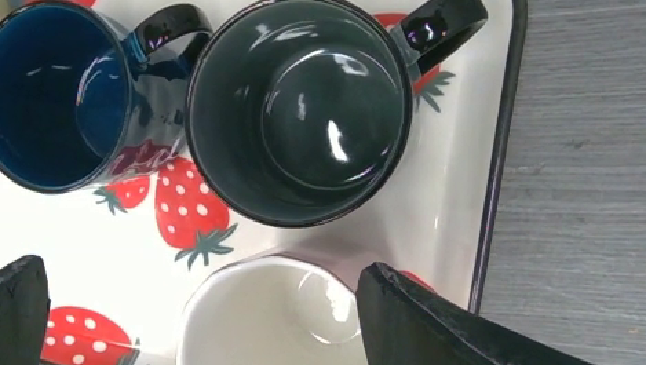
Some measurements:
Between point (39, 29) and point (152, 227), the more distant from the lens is point (152, 227).
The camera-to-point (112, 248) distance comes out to 34.9 centimetres.
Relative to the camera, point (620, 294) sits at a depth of 29.9 centimetres.
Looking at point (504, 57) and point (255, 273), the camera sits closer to point (255, 273).
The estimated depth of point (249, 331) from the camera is 24.5 centimetres.
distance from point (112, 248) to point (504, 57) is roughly 23.8 centimetres
